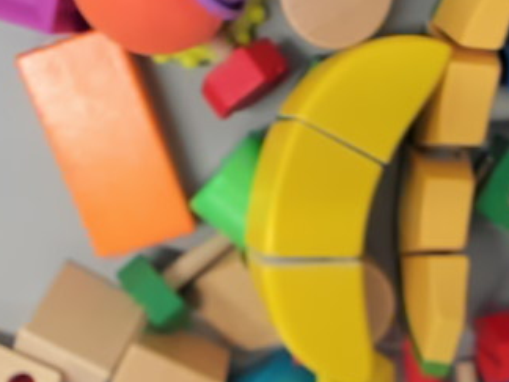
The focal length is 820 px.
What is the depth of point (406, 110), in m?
0.30
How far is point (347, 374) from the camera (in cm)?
31.3
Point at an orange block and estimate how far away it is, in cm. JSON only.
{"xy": [87, 87], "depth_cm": 33.2}
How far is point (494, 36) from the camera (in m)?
0.30
